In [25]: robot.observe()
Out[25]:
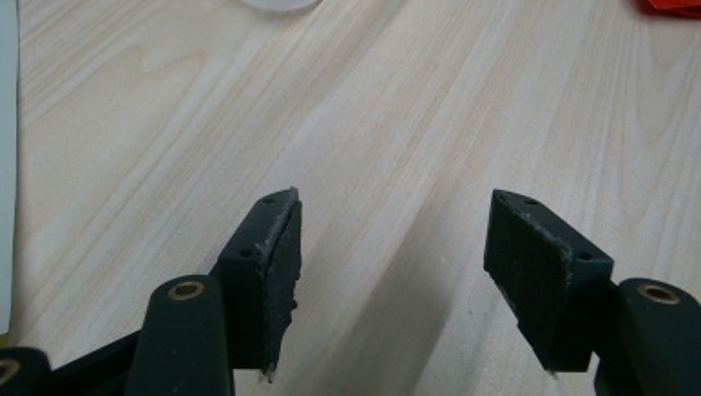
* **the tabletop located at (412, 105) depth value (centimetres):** 14.8
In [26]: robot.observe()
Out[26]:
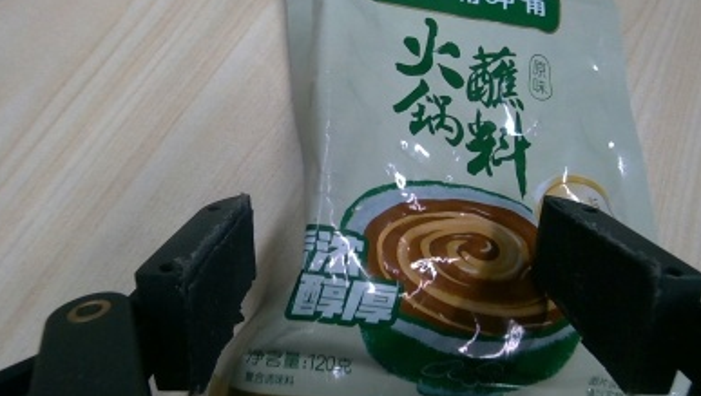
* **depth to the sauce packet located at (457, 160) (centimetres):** 11.4
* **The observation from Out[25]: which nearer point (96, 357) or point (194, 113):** point (96, 357)
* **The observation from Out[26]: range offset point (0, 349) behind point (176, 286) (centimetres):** 3.8
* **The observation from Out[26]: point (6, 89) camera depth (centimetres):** 12.3
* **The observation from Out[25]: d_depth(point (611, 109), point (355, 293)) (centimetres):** 3.7
